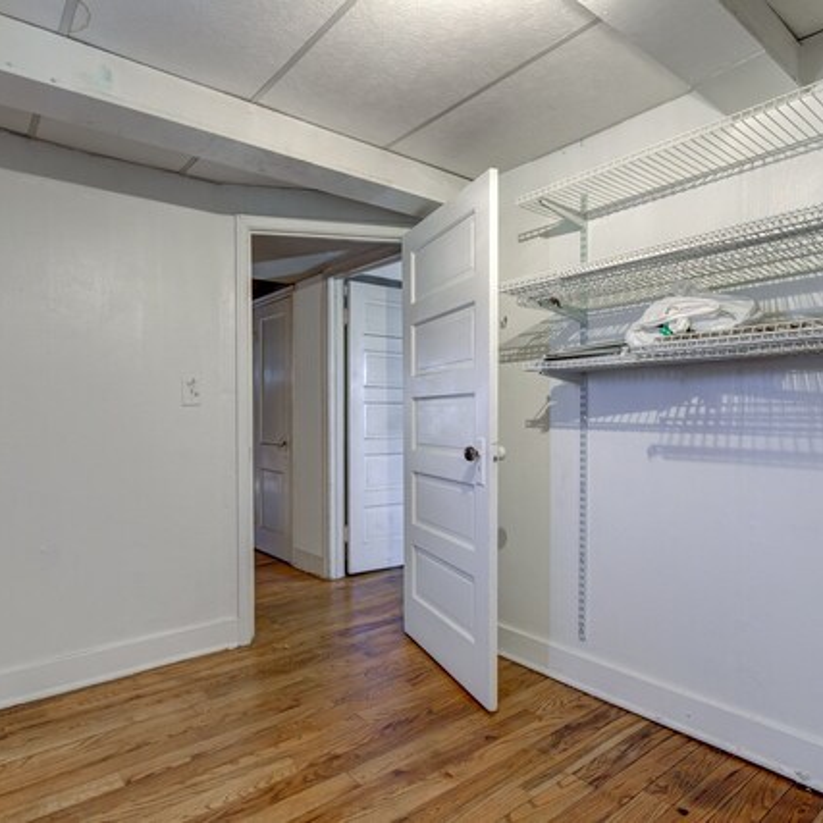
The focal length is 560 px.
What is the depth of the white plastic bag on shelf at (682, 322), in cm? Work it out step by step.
Opposite edges: (624, 332), (757, 308)
Physical span ≈ 38.9 cm
Span in the image = √((757 − 624)² + (332 − 308)²) = 135 px
Depth = focal length × physical span ÷ span in the image = 560 × 38.9 ÷ 135 = 161.4 cm
